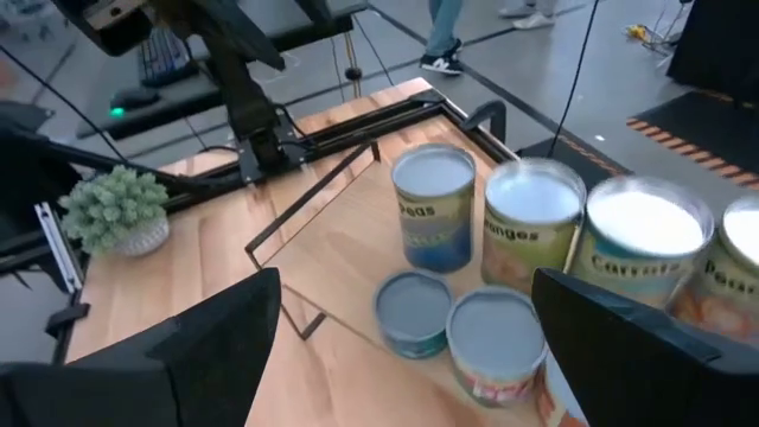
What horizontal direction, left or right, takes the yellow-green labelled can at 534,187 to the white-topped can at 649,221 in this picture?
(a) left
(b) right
b
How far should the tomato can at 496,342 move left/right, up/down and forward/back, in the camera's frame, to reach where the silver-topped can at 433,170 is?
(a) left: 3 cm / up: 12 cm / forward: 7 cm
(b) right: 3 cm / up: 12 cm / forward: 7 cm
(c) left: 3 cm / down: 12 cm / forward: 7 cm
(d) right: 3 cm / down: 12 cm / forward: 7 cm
a
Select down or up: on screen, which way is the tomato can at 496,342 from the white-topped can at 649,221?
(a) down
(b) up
a
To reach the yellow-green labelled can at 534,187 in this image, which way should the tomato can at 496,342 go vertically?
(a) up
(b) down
a
